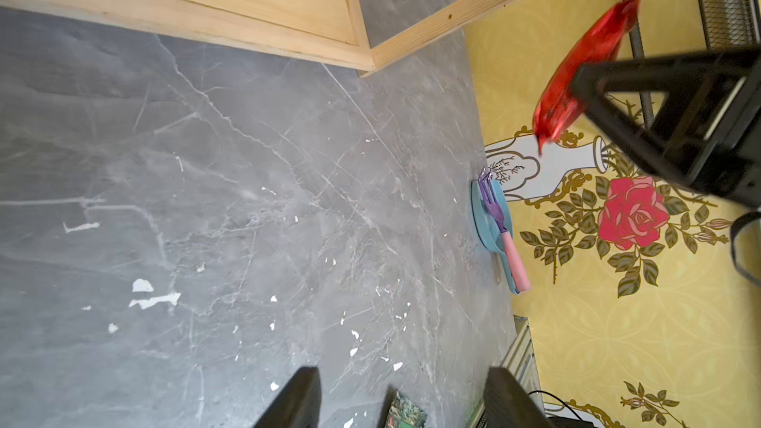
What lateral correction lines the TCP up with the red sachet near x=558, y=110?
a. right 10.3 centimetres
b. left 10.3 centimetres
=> a.
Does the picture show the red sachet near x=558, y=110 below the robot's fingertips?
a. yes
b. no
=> b.
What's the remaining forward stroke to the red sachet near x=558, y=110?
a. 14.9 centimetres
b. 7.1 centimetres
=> a.
